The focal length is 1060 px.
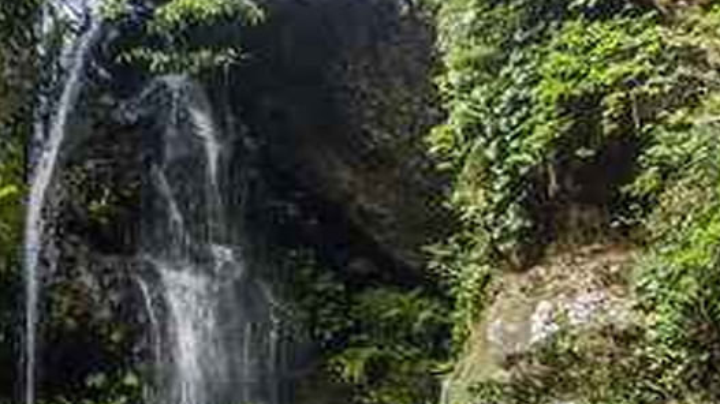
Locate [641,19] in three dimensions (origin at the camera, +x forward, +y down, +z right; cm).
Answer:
(751, -117, 179)

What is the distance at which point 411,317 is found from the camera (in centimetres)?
1016

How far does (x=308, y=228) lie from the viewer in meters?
10.8

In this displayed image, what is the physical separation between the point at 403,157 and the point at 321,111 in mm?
973

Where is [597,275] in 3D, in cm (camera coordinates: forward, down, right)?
(703, 48, 147)

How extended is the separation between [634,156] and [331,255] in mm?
4144

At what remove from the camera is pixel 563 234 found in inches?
293

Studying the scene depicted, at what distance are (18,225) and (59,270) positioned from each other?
563 millimetres

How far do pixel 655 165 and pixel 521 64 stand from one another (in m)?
1.58

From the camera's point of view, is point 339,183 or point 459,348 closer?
point 459,348

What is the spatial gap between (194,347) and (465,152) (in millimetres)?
3061

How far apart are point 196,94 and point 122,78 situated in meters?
0.86

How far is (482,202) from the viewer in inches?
315

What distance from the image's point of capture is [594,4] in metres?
7.85

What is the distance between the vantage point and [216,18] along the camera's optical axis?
11.0 metres

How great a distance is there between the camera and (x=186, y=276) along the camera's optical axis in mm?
9903

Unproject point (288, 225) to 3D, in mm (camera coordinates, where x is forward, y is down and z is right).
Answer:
(10869, 243, -729)

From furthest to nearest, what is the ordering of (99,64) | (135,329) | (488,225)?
(99,64), (135,329), (488,225)

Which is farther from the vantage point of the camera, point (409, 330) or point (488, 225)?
point (409, 330)

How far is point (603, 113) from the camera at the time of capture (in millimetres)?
7296

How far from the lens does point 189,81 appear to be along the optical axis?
11.0 meters

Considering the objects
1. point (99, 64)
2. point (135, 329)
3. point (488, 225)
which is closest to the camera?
point (488, 225)

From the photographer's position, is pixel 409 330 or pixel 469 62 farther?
pixel 409 330
